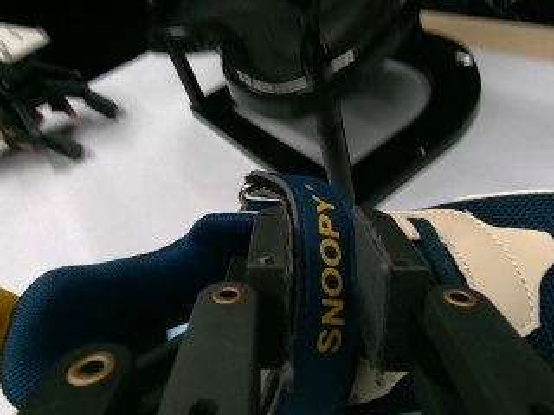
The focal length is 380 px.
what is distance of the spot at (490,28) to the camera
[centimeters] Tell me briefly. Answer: The distance between the lens and the spot at (490,28) is 38.8 cm.
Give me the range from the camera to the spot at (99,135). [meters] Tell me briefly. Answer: The spot at (99,135) sits 0.469 m from the camera.
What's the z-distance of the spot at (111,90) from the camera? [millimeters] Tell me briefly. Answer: From the viewpoint of this photo, the spot at (111,90) is 557 mm away.
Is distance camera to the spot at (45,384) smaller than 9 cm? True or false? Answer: True.
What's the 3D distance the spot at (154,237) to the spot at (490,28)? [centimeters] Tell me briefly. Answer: The spot at (154,237) and the spot at (490,28) sit about 39.6 cm from each other.
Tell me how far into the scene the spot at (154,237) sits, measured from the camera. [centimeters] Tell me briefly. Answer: Relative to the camera, the spot at (154,237) sits at a depth of 30.7 cm.
